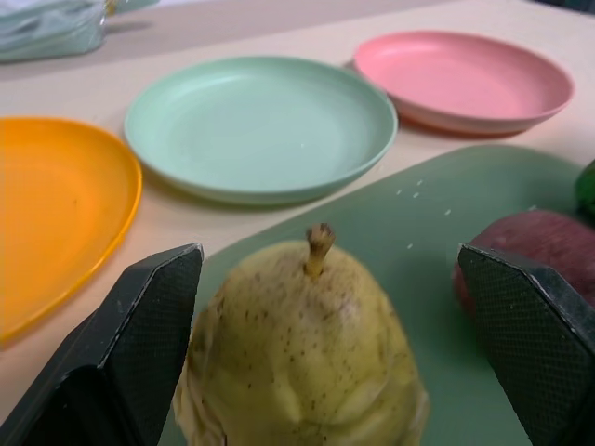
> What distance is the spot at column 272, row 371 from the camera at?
Estimated at 75 millimeters.
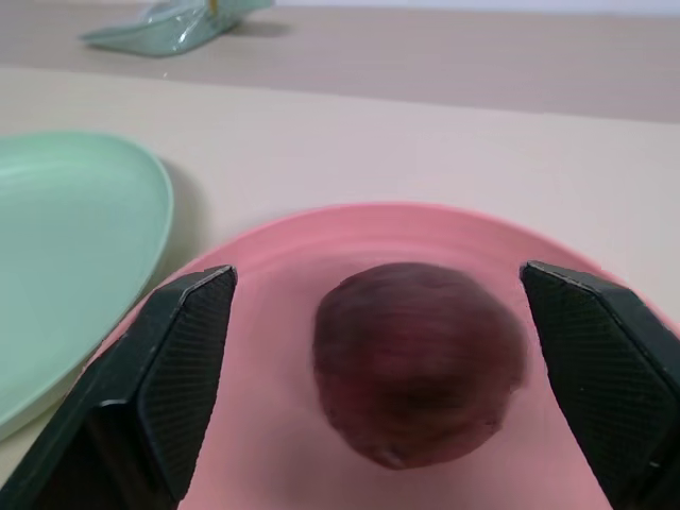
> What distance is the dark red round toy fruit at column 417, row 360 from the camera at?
Estimated at 103 millimeters.
